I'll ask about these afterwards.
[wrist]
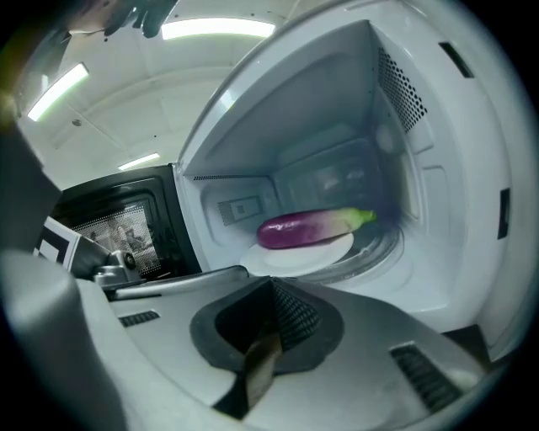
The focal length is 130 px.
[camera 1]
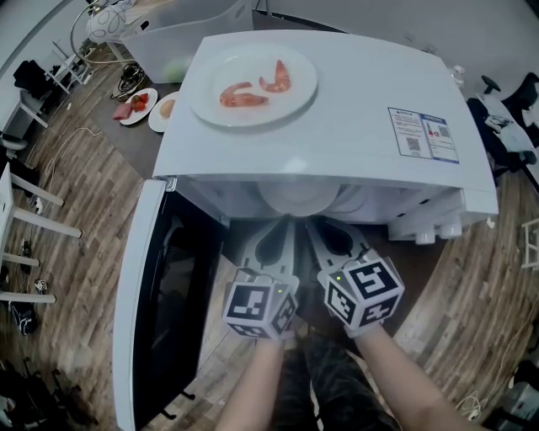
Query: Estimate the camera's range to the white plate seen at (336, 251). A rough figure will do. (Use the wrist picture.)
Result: The white plate seen at (336, 251) is at a depth of 5 inches.
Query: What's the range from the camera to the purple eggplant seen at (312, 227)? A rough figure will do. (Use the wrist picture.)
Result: The purple eggplant seen at (312, 227) has a depth from the camera of 6 inches.
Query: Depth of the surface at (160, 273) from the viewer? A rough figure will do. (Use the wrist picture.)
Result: The range from the camera to the surface at (160, 273) is 6 inches.
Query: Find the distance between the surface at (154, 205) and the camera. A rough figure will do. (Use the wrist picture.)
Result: The depth at the surface at (154, 205) is 6 inches.
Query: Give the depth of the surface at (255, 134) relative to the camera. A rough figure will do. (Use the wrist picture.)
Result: The distance from the camera to the surface at (255, 134) is 6 inches.
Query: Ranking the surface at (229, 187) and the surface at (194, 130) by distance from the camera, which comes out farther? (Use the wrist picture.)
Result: From the camera's viewpoint, the farther of the surface at (229, 187) and the surface at (194, 130) is the surface at (229, 187).
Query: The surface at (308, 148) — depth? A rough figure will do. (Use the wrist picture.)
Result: Looking through the camera, the surface at (308, 148) is about 10 inches away.
